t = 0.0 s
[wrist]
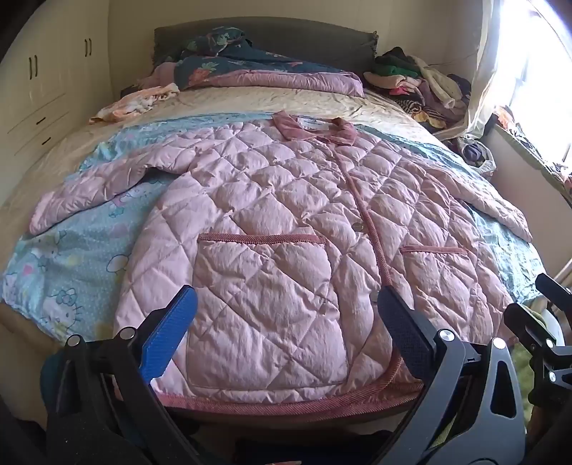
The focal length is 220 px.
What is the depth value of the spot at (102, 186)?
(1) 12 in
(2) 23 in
1

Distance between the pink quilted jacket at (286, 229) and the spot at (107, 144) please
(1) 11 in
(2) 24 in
2

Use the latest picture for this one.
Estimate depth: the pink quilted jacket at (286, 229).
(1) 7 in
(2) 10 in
2

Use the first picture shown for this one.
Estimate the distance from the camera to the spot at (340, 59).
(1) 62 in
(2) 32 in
1

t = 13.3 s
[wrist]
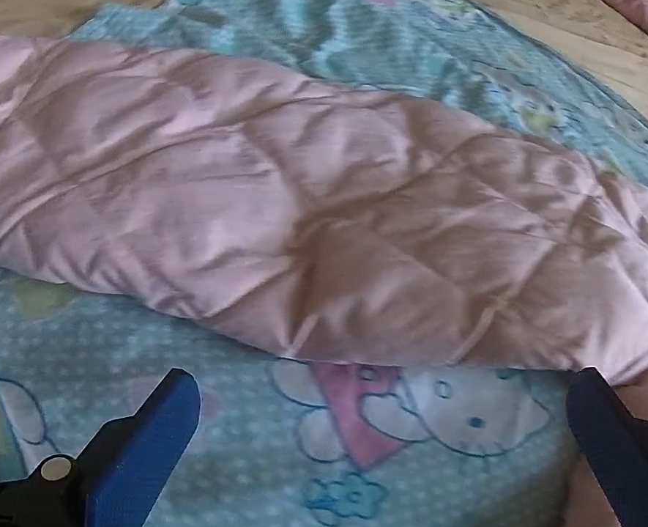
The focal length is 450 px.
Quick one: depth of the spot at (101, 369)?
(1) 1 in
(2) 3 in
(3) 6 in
3

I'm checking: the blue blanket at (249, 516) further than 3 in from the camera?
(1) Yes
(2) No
1

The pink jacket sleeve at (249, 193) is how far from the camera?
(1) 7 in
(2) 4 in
1

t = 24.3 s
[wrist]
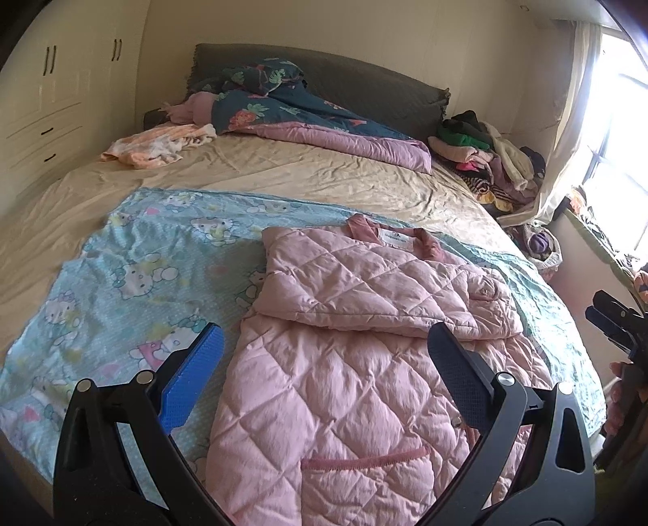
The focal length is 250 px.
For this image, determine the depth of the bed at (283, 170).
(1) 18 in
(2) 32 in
2

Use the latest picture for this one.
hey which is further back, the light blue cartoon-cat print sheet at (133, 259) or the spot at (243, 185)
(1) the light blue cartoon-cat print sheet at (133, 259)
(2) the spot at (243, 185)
2

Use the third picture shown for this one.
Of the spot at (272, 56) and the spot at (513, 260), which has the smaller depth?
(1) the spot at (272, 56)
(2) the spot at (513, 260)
2

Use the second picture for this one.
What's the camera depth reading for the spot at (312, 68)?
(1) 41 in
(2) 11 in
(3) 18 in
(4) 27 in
2

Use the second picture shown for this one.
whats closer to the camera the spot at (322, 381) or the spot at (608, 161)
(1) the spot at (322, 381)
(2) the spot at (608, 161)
1

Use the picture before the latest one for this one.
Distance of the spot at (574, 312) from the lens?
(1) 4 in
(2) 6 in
2

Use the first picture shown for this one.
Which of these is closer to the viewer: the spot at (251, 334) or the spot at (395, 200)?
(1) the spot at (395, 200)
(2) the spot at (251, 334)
2

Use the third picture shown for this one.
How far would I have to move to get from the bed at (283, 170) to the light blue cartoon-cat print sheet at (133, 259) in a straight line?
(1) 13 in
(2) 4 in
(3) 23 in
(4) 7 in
3

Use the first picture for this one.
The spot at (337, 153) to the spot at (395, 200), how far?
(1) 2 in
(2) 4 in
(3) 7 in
3

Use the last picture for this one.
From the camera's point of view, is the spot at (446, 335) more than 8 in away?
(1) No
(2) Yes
1

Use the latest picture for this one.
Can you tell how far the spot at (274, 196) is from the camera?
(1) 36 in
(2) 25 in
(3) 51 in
2

